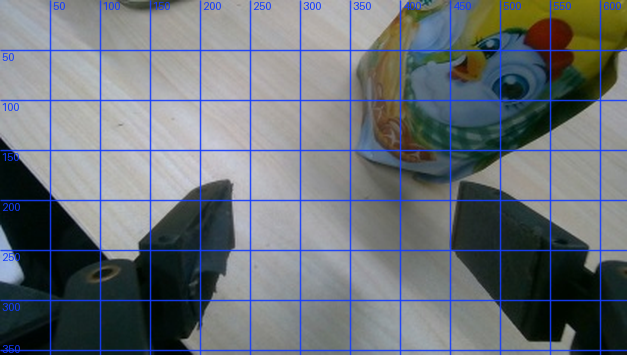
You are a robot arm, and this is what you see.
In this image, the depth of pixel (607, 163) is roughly 22.3 cm.
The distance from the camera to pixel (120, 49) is 17.4 cm.
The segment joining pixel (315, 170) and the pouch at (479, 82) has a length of 8.5 cm.
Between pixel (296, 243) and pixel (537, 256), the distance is 9.5 cm.
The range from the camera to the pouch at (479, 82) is 10.3 cm.
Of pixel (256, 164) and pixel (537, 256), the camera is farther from pixel (256, 164).
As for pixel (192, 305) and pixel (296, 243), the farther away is pixel (296, 243).
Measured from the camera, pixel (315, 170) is 16.5 cm away.
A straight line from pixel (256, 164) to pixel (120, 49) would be 10.1 cm long.
